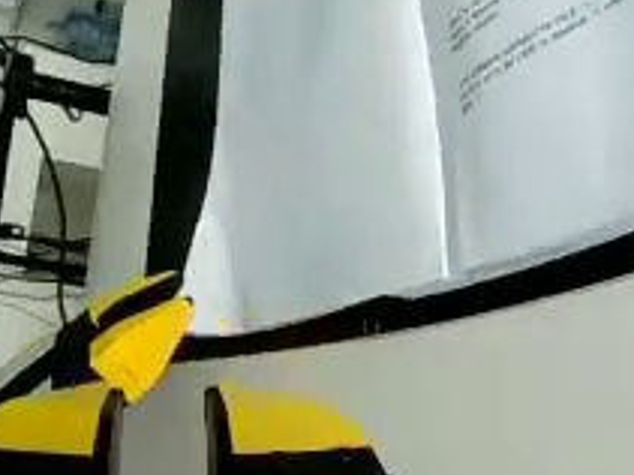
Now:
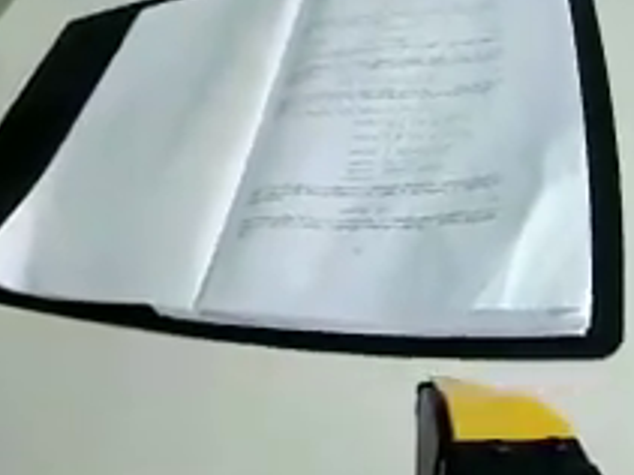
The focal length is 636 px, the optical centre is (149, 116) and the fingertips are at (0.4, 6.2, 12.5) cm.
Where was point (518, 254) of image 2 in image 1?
out of view
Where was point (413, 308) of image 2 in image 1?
out of view
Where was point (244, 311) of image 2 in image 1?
[535, 238]
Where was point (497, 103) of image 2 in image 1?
out of view
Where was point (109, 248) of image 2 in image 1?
[312, 232]
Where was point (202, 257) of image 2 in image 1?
[429, 176]
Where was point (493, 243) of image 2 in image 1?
out of view
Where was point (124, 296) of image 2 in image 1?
[354, 293]
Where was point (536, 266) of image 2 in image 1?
out of view
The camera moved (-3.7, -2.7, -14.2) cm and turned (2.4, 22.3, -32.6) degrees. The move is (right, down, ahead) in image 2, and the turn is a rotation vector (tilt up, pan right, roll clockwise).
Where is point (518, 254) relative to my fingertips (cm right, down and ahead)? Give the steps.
In image 1: out of view, so can't triangulate
Depth: about 22.2 cm
Right of the camera: about 14.9 cm
Down from the camera: about 5.6 cm
Offset = (right, down, depth) - fingertips = (14.9, 5.6, 22.2) - (0.4, 6.2, 12.5) = (14.5, -0.6, 9.7) cm
Would the fingertips close on that exact spot? no
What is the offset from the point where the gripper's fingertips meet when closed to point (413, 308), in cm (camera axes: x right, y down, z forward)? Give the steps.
In image 1: out of view, so can't triangulate
Depth: about 23.7 cm
Right of the camera: about 10.8 cm
Down from the camera: about 7.9 cm
Offset = (right, down, depth) - fingertips = (10.8, 7.9, 23.7) - (0.4, 6.2, 12.5) = (10.4, 1.7, 11.2) cm
Would the fingertips close on that exact spot? no
